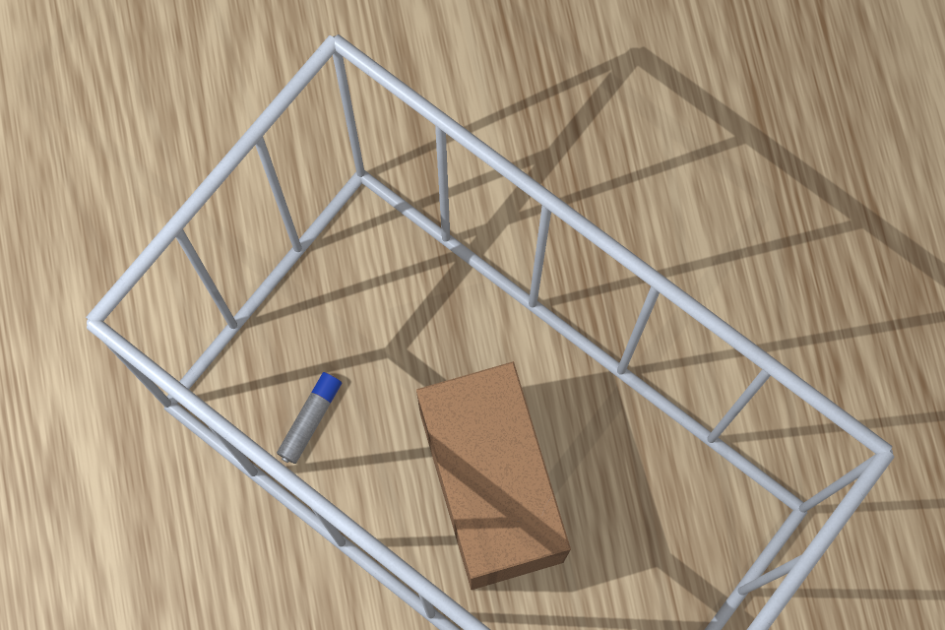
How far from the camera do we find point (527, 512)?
0.728m

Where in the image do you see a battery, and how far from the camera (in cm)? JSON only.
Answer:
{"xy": [309, 417], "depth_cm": 79.1}

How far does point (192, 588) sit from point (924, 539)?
1.112 ft

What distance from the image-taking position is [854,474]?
673 mm

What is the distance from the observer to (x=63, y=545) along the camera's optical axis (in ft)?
2.584

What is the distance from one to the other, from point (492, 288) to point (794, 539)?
7.25 inches

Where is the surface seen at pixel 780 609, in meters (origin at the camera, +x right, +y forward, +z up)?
(0.110, 0.611, -0.106)

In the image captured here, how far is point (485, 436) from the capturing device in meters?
0.736

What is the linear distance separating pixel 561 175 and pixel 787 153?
0.112 metres

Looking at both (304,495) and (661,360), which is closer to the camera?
(304,495)

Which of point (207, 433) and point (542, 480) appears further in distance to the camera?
point (207, 433)

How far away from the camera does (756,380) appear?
65.7cm

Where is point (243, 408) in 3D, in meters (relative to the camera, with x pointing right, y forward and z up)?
(-0.108, 0.803, -0.044)

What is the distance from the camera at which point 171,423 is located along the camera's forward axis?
0.801m

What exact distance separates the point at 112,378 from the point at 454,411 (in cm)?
17.6

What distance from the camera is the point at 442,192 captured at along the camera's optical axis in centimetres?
74.0

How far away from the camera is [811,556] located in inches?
24.21

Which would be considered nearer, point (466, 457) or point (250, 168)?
point (466, 457)
